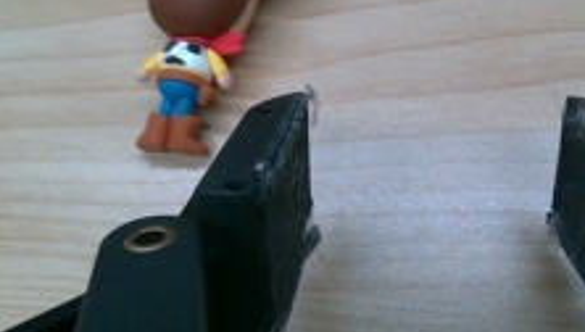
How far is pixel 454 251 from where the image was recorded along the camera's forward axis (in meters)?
0.115

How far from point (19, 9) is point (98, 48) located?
0.031 meters

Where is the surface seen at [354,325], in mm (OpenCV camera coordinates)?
(12, 31, 113)

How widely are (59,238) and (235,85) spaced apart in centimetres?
5.1

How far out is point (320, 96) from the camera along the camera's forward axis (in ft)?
0.456

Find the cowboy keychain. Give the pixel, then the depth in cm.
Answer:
[204, 3], 13.2 cm

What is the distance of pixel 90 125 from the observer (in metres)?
0.147

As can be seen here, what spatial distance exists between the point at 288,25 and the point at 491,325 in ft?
0.294

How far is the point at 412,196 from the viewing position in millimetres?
122

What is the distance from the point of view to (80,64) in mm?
157

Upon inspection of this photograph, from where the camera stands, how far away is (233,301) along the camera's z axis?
78mm

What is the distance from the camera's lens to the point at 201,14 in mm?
133

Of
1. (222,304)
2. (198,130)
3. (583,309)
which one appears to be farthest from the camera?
(198,130)

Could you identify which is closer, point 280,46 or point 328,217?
point 328,217

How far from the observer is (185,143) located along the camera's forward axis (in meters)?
0.133

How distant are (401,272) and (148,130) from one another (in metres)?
0.064

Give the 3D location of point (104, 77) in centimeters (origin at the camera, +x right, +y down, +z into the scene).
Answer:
(-4.7, -2.3, 15.3)

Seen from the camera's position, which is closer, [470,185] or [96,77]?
[470,185]
